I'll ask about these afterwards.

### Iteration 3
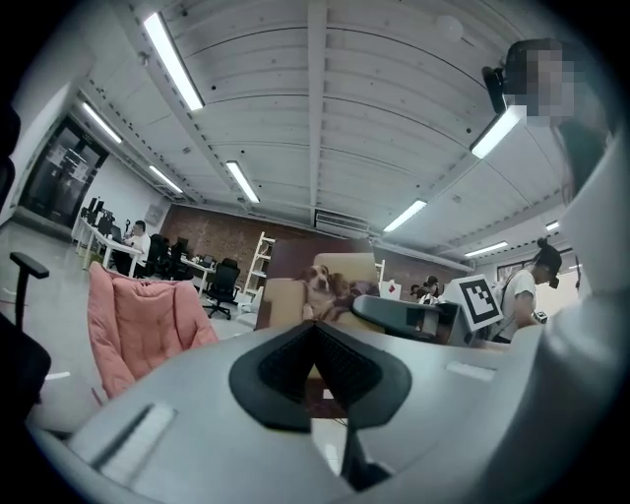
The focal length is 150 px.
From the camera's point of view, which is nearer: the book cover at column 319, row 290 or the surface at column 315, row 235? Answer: the book cover at column 319, row 290
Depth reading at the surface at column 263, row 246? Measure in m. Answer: around 3.87 m
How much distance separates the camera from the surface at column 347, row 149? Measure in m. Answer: around 1.86 m
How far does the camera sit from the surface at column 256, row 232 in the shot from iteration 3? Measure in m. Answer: around 4.30 m
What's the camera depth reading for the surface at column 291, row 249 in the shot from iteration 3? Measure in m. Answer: around 0.22 m

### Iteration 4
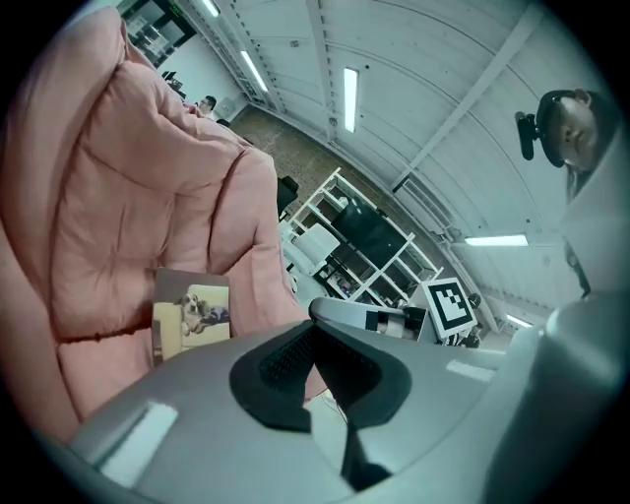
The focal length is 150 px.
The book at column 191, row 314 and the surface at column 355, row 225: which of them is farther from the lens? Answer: the surface at column 355, row 225
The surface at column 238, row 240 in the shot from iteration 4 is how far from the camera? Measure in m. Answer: around 0.37 m
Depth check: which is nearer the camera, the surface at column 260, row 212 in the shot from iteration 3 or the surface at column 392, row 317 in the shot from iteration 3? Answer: the surface at column 392, row 317 in the shot from iteration 3
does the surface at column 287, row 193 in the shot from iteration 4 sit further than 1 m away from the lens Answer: yes
